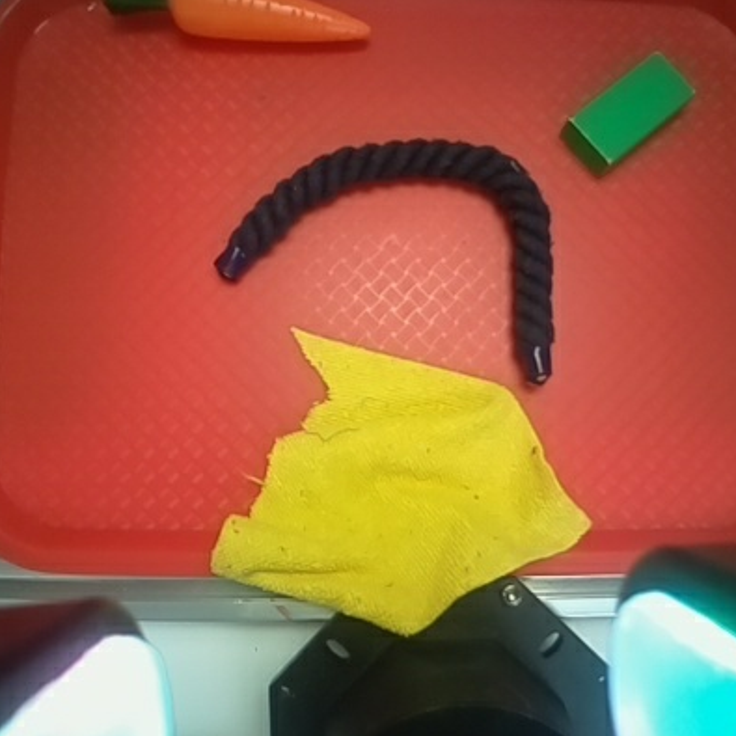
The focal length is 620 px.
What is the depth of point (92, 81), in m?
0.280
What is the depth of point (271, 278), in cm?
27.7
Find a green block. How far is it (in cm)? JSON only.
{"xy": [628, 112], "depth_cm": 27.4}
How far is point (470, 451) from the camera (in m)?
0.270
